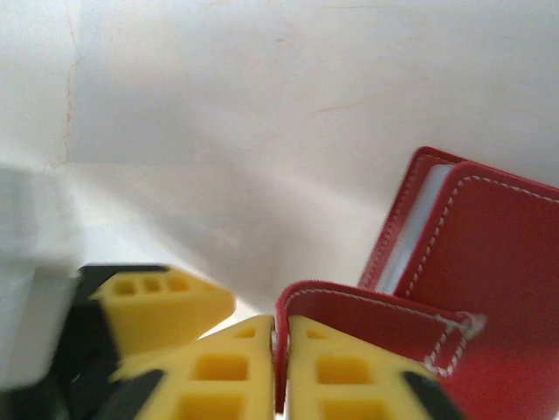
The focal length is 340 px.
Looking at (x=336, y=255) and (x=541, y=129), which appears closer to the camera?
(x=541, y=129)

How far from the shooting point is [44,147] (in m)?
0.350

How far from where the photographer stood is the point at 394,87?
5.86 inches

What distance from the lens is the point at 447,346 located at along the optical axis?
0.121m

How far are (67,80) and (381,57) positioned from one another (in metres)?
0.293

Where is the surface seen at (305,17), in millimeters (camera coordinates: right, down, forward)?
(14, -97, 171)

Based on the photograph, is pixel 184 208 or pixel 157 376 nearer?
pixel 157 376

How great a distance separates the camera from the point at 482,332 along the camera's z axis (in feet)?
0.393

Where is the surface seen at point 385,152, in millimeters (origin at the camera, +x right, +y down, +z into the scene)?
(48, -26, 153)

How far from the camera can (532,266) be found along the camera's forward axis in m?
0.115

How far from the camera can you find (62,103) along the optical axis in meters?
0.321

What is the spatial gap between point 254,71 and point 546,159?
14.2cm

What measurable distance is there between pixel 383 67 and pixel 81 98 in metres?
0.268

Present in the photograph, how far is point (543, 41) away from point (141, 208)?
0.249 metres

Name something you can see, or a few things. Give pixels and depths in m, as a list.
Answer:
- blurred pale rack (27,272): 0.076 m

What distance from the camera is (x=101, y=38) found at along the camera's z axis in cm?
27.6

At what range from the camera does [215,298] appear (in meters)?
0.164

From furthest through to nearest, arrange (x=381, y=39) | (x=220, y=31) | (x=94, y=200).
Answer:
(x=94, y=200) > (x=220, y=31) > (x=381, y=39)
